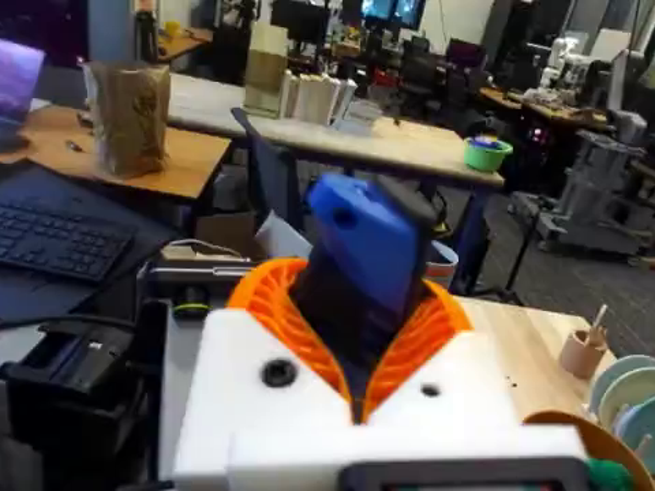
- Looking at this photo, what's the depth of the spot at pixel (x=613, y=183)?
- around 347.1 cm
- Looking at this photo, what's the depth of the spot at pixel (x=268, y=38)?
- around 242.8 cm
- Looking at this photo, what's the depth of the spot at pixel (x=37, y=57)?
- around 155.2 cm
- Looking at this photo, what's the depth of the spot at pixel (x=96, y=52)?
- around 208.4 cm
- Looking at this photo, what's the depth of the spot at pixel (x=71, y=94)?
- around 182.8 cm
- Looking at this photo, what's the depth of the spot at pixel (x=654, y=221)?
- around 387.6 cm
